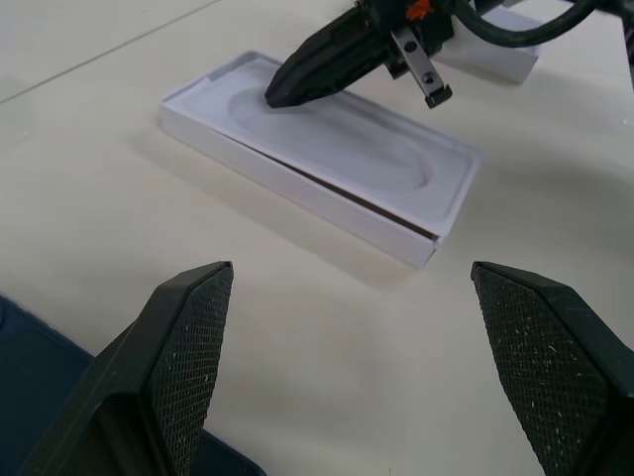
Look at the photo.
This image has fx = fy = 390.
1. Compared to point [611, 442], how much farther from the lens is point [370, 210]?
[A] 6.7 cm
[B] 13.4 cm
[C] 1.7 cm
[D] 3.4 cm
[B] 13.4 cm
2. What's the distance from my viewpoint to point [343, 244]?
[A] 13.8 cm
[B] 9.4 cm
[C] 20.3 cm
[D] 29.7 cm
[C] 20.3 cm
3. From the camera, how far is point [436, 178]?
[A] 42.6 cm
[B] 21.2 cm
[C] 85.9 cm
[B] 21.2 cm
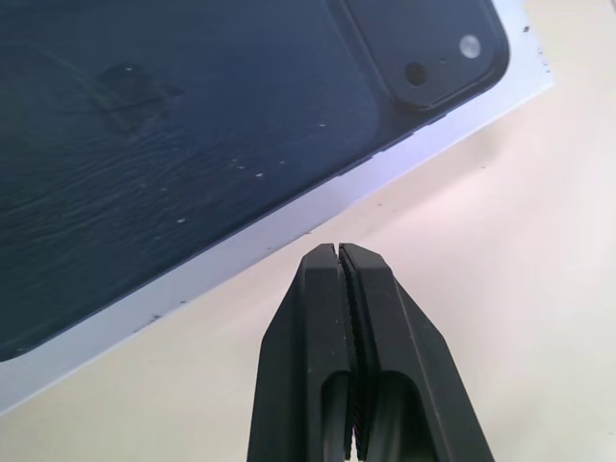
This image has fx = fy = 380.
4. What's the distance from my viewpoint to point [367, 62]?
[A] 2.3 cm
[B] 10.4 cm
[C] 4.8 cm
[B] 10.4 cm
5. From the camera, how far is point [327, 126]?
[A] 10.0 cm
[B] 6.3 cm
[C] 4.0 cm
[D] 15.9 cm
[A] 10.0 cm
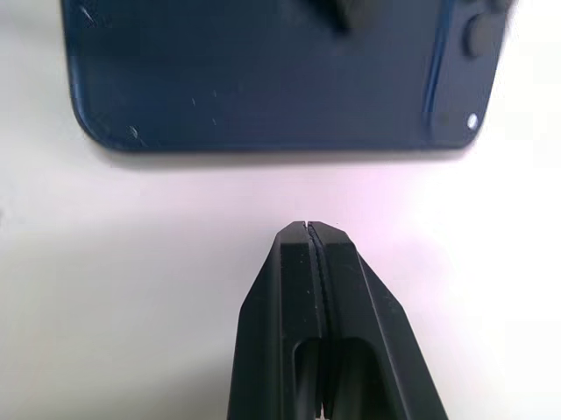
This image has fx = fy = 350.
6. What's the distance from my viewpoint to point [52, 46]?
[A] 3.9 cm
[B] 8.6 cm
[B] 8.6 cm
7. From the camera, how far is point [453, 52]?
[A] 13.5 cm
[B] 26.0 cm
[A] 13.5 cm
